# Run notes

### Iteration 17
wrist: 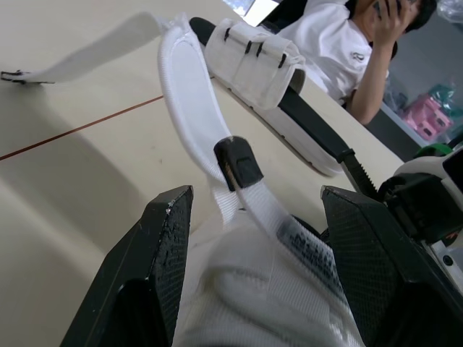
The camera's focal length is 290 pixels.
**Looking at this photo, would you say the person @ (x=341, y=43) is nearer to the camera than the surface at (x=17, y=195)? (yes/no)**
no

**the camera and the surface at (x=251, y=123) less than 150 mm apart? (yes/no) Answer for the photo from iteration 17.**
no


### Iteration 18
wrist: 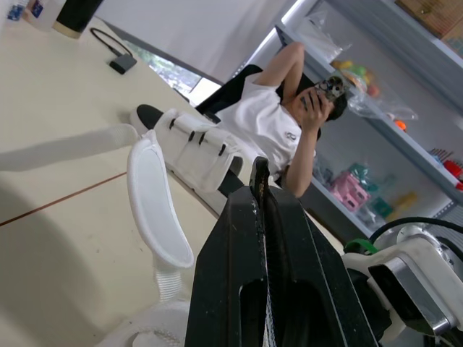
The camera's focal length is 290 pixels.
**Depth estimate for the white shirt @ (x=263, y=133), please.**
about 1051 mm

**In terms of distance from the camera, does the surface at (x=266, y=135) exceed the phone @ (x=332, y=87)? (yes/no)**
yes

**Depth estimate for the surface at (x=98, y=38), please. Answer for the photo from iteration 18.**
about 528 mm

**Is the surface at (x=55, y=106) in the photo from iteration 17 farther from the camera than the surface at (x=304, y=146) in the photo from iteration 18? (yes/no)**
no


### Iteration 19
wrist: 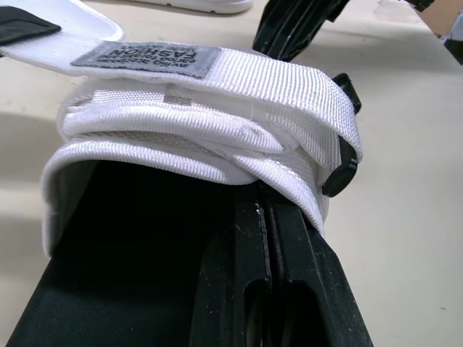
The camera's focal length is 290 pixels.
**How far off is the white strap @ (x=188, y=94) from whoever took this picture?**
about 70 mm

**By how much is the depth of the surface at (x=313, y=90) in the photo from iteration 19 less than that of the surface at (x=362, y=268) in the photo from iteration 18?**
112 mm


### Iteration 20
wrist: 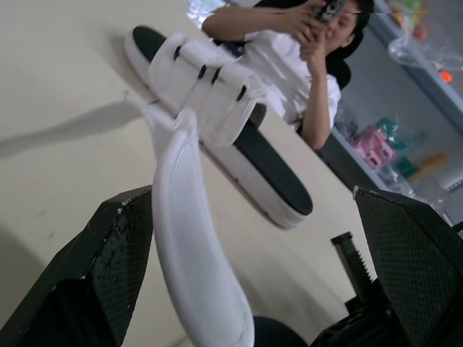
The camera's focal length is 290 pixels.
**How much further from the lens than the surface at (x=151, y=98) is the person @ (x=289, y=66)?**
about 722 mm

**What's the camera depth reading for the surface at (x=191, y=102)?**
about 260 mm

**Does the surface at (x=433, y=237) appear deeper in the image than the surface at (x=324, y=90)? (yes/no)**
no

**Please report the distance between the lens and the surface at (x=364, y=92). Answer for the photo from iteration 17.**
about 938 mm

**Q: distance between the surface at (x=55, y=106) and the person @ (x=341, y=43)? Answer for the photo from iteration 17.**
about 1014 mm


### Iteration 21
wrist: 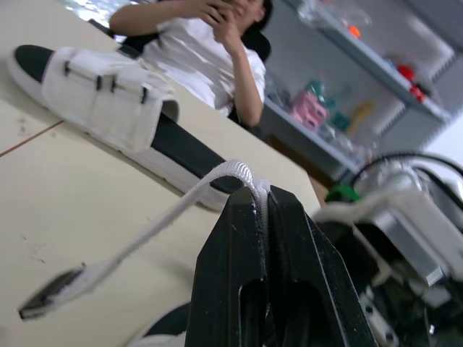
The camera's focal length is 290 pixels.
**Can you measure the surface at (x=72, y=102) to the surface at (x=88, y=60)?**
about 40 mm

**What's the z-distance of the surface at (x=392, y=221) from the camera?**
about 135 mm


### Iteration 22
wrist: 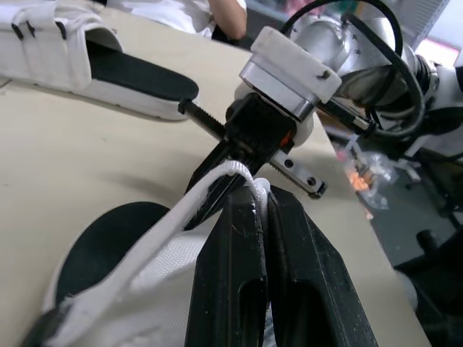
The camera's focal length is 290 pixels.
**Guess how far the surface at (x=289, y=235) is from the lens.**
about 66 mm

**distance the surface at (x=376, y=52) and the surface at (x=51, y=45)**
about 286 mm

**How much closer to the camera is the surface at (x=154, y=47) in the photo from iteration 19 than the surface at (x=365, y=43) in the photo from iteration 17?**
897 mm

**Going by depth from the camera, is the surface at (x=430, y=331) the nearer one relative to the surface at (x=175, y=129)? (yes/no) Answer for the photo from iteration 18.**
yes

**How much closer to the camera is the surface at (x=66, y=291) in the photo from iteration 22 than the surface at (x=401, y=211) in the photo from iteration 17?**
24 mm

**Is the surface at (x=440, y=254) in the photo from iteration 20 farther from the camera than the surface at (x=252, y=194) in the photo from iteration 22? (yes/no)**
no

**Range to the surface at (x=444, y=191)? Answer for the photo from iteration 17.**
about 165 mm

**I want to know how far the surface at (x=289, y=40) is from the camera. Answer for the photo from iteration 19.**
about 154 mm

